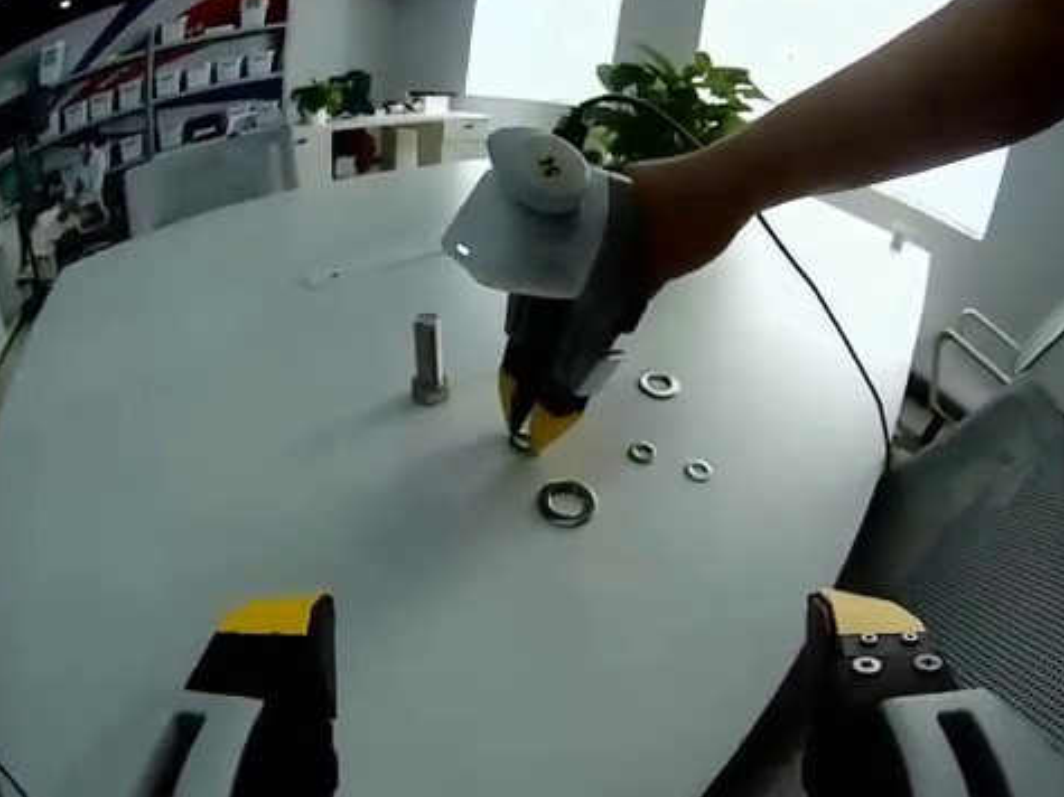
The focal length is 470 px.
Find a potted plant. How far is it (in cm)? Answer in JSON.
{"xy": [319, 99], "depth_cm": 246.9}
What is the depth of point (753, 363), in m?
0.45
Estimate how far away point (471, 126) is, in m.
3.09
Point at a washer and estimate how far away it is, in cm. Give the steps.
Location: (563, 486)
Endpoints: (536, 503), (596, 503)
Size in pixels = 596 - 536 = 60 px
Real size ~ 3.7 cm
Distance from the camera = focal length * real size / size in pixels = 470 * 3.7 / 60 = 29.0 cm
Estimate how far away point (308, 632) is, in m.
0.08
